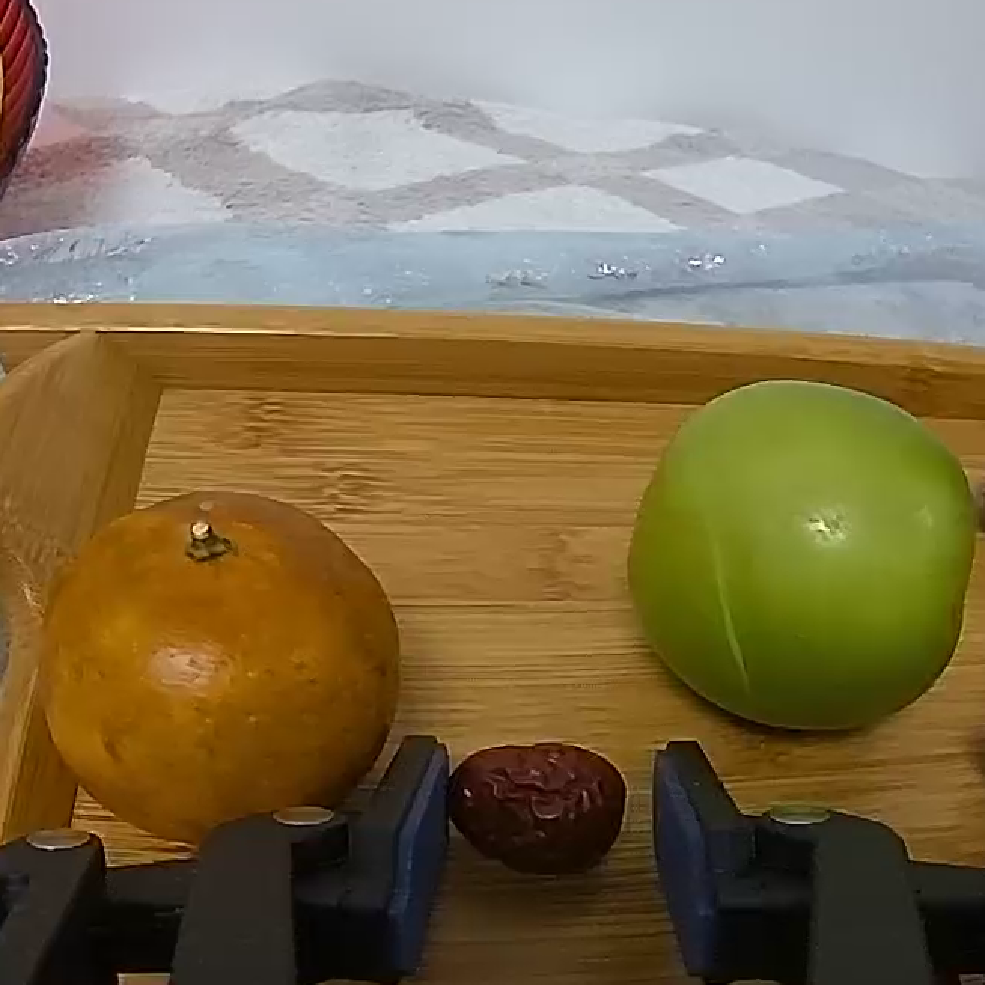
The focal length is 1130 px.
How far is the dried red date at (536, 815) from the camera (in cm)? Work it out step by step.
Actual size ~ 2.0 cm
Opposite edges: (536, 743), (536, 875)
Apparent size = 875 - 743 = 132 px
Distance from the camera = focal length * actual size / apparent size = 1130 * 2.0 / 132 = 17.1 cm
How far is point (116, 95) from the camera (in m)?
0.488
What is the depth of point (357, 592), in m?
0.161
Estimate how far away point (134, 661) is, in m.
0.141
